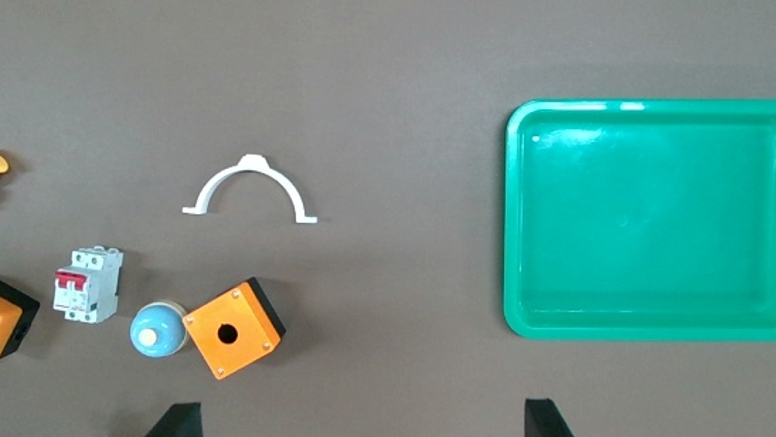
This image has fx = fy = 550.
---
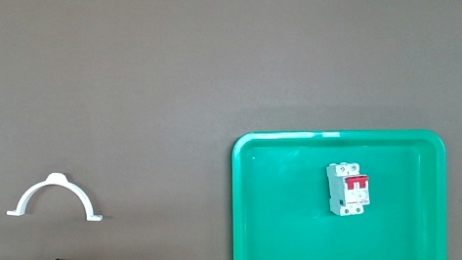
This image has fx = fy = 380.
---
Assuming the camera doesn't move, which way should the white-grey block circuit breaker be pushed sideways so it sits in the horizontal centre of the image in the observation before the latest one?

Right.

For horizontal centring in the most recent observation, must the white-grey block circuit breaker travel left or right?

Left.

